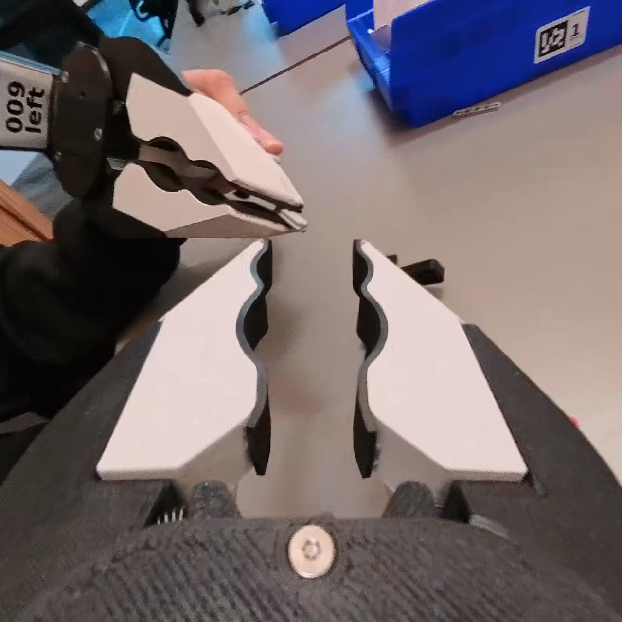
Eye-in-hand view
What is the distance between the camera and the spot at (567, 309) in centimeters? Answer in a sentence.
The photo places the spot at (567, 309) at a depth of 21.8 cm.

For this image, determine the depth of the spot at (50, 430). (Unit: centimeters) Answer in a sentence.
Measured from the camera, the spot at (50, 430) is 7.1 cm away.

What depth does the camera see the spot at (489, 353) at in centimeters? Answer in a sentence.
Relative to the camera, the spot at (489, 353) sits at a depth of 8.6 cm.

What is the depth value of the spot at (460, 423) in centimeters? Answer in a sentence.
In this image, the depth of the spot at (460, 423) is roughly 7.2 cm.

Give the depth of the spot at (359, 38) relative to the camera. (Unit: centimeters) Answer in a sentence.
The range from the camera to the spot at (359, 38) is 40.2 cm.

